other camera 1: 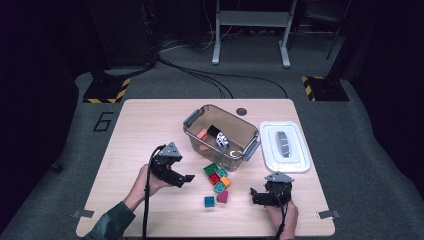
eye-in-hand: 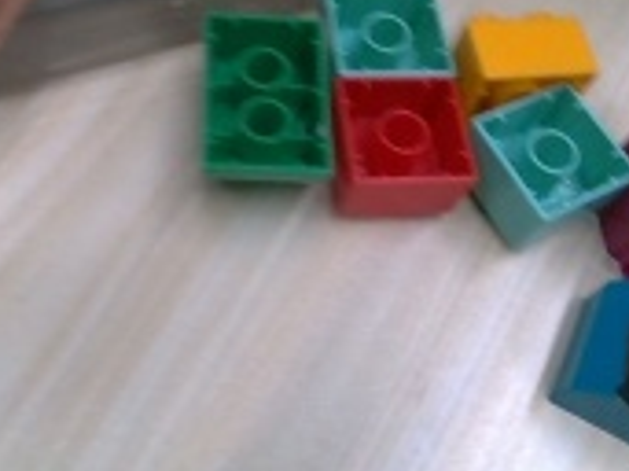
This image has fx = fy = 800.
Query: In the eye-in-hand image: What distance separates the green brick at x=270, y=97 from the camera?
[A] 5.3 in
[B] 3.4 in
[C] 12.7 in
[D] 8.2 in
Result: D
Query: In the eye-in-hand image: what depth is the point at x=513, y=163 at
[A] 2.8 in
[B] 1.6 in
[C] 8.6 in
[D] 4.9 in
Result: C
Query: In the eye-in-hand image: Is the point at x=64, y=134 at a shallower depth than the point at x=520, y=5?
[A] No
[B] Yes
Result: B
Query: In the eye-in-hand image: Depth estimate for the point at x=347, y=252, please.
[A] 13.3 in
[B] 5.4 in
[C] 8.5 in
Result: C
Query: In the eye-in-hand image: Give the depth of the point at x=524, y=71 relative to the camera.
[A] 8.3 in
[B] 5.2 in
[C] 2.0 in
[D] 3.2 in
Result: A
